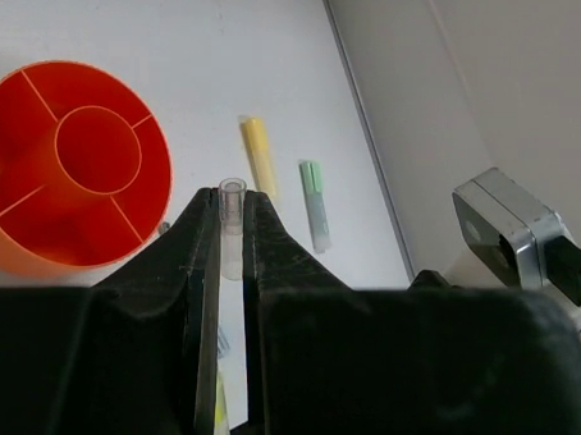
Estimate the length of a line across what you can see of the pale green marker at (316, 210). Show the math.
Physical size: about 12.0 cm
Opposite edges: (308, 160), (324, 251)
Size in the image = sqrt((324 - 308)^2 + (251 - 160)^2) = 92 px
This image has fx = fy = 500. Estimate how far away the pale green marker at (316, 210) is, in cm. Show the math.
Distance = focal length * physical size / size in the image = 500 * 12.0 / 92 = 65.2 cm
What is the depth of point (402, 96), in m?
0.849
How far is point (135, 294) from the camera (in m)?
0.071
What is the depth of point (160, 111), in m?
0.529
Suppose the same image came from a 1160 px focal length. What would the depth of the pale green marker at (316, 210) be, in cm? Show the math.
Distance = focal length * physical size / size in the image = 1160 * 12.0 / 92 = 151.3 cm
